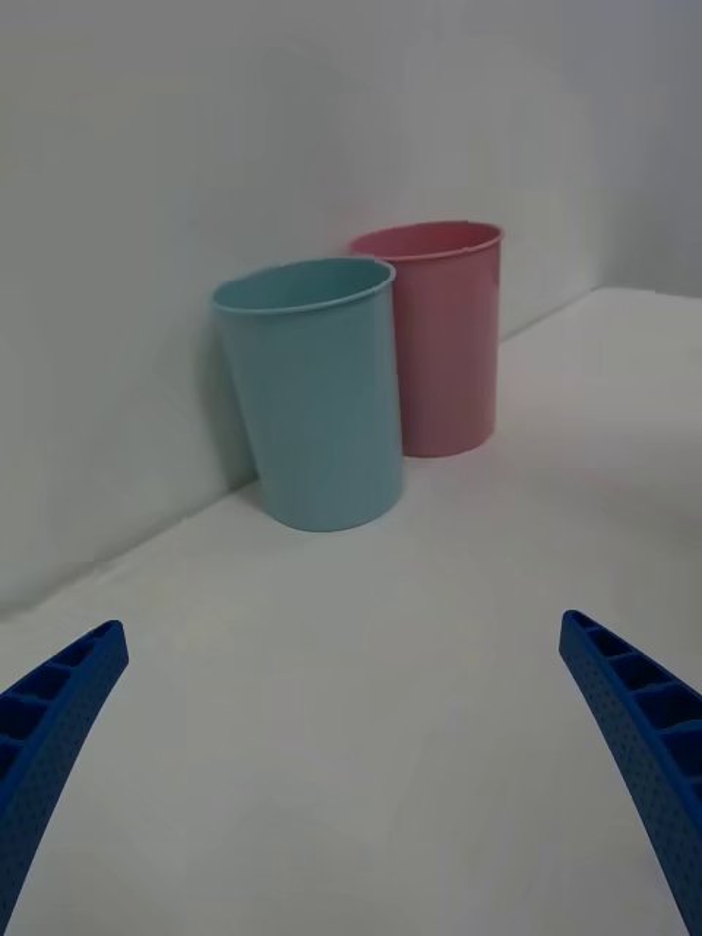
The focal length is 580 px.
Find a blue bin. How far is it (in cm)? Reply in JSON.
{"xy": [319, 404], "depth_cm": 48.8}
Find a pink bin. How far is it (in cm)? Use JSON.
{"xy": [445, 344], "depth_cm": 58.1}
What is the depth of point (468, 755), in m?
0.35
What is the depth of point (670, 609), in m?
0.42
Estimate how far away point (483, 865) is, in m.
0.30
